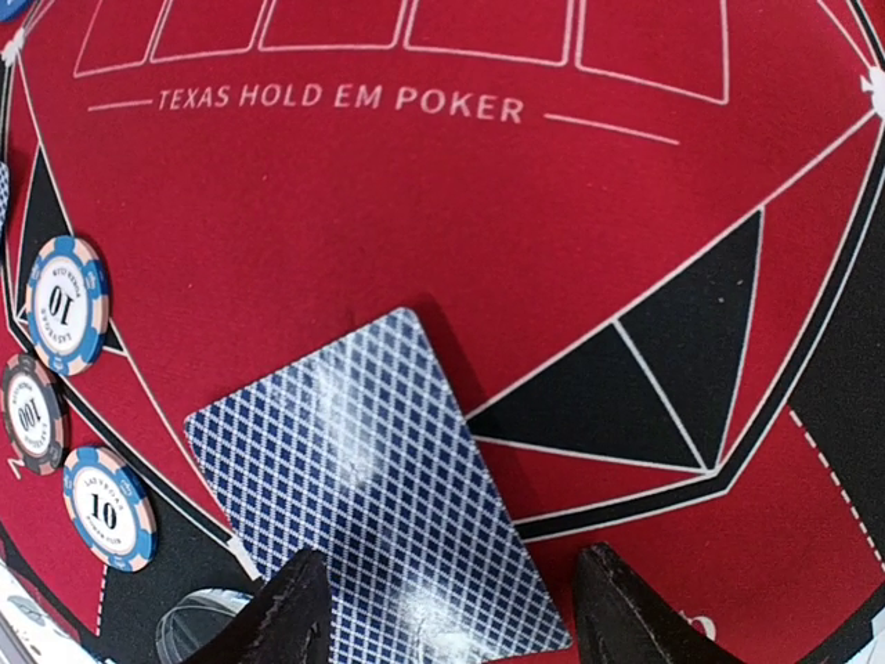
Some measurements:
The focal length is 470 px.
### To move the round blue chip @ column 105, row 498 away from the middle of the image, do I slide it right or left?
Left.

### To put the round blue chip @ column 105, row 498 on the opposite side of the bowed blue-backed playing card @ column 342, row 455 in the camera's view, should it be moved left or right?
Right.

